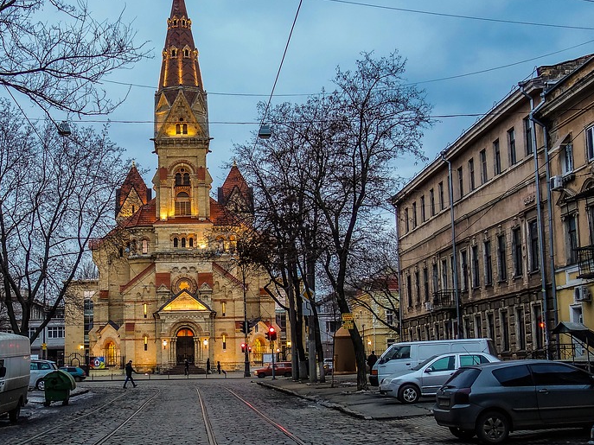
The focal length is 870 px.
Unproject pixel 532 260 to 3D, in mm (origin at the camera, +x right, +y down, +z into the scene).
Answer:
(9086, 1487, 34776)

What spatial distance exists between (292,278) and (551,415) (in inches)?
1124

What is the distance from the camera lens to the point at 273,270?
46996 millimetres

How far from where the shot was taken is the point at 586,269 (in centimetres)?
2886

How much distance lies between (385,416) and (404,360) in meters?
8.11

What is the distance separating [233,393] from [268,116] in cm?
1377

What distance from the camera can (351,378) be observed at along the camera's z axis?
2046 inches

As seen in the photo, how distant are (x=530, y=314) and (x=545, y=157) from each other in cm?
621

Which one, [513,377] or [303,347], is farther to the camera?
[303,347]

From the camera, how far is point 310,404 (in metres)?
30.9

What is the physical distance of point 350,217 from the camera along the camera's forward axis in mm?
35143

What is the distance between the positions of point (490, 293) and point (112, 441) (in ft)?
84.4

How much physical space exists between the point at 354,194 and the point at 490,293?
9120 mm

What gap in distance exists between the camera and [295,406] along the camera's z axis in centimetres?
2984

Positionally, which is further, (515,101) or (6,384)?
(515,101)

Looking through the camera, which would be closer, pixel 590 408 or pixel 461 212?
pixel 590 408

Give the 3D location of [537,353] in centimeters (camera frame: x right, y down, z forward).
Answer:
(894, 492, 3343)

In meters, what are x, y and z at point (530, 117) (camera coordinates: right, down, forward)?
(8.64, -3.92, 33.39)

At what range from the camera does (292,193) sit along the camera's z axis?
37.5 m

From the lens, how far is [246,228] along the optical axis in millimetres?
47264

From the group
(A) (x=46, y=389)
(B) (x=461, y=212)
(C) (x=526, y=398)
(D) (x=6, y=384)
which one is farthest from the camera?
(B) (x=461, y=212)

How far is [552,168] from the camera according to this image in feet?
107

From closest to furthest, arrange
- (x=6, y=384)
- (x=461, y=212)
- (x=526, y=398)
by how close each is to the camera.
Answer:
1. (x=526, y=398)
2. (x=6, y=384)
3. (x=461, y=212)
